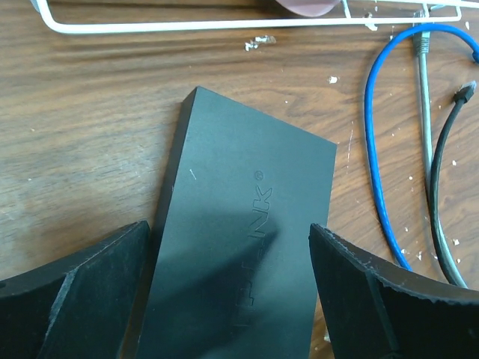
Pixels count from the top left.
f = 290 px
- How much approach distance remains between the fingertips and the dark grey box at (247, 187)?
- around 2.1 centimeters
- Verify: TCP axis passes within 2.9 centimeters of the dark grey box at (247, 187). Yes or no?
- yes
